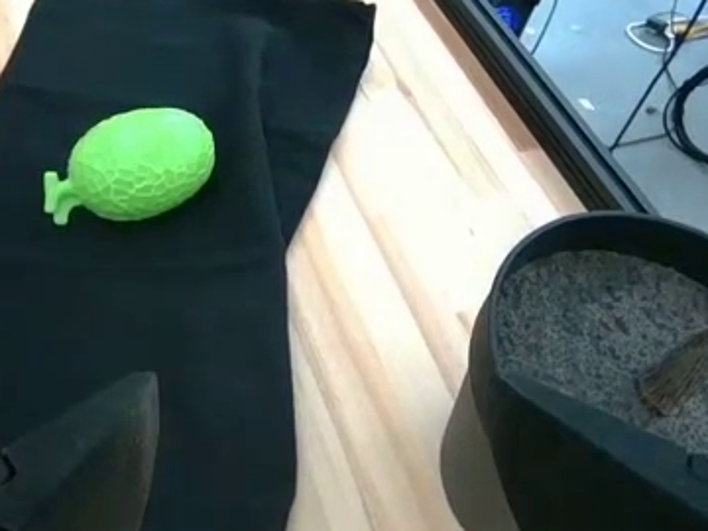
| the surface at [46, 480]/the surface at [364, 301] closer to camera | the surface at [46, 480] |
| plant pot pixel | [671, 402] |
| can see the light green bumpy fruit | Y |
